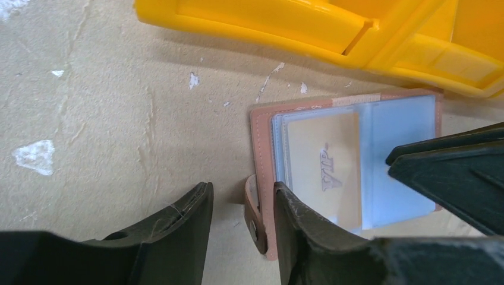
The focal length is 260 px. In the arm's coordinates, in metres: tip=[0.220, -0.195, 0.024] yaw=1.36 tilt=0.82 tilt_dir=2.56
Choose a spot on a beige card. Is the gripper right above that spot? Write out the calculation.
Beige card: pixel (323, 163)
Going straight down, the gripper lands at: (235, 183)
Gap right in the image ≈ 0.063 m
Gap up in the image ≈ 0.009 m
Image right, in the arm's axes = (cos(yaw), sin(yaw)) = (cos(1.36), sin(1.36)) = (0.209, 0.978)
Image up, in the arm's axes = (-sin(yaw), cos(yaw)) = (-0.978, 0.209)
Move = gap right × image right + gap up × image up = 0.063 × (0.209, 0.978) + 0.009 × (-0.978, 0.209) = (0.004, 0.063) m
New position = tip + move = (0.220, -0.195) + (0.004, 0.063) = (0.224, -0.132) m
Length of the move = √(0.004² + 0.063²) = 0.063 m
Lined up (within 0.02 m)? 0.063 ≥ 0.02, so no
